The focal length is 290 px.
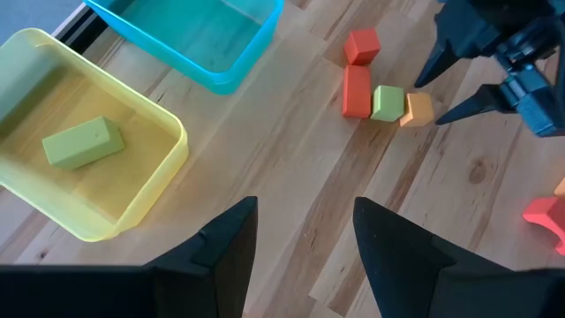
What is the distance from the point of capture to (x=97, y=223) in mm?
283

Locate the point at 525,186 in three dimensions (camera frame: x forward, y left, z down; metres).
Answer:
(0.339, -0.289, 0.030)

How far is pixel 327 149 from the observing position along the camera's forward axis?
324 mm

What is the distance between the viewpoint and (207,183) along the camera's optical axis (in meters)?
0.306

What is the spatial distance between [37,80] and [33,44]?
0.041 metres

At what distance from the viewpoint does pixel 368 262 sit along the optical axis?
9.3cm

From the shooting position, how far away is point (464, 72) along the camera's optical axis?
0.370 metres

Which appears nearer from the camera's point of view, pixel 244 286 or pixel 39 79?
pixel 244 286

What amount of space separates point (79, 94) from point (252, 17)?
0.724 ft

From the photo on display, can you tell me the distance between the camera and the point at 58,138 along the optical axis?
0.276 metres

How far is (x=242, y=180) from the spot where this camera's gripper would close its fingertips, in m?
0.206

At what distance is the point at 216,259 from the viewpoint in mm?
61

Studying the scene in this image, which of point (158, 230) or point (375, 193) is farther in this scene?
point (375, 193)

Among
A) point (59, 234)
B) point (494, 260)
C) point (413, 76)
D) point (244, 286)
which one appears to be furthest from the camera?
point (413, 76)

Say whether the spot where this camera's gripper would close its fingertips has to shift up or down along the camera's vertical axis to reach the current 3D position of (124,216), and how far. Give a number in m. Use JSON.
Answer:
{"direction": "down", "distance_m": 0.027}

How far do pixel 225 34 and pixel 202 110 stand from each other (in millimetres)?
102

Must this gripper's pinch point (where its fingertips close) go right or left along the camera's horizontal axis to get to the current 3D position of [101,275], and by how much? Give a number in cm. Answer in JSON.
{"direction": "left", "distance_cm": 3.3}

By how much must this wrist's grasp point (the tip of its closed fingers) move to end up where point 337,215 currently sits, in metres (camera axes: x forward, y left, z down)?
(0.199, -0.047, 0.040)

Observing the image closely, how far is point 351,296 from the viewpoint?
0.958 feet

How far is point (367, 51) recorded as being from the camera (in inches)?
13.02

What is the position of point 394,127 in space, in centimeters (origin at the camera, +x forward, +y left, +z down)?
(34.2, -13.2, -4.1)

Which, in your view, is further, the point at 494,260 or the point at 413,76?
the point at 413,76

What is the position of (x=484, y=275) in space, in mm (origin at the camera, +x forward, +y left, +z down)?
(51, -36, 20)

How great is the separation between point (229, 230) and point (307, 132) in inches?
10.31

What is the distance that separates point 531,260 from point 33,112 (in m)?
0.574

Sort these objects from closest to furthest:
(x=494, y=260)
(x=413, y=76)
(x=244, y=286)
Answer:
(x=244, y=286) < (x=494, y=260) < (x=413, y=76)

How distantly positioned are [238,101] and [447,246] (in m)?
0.294
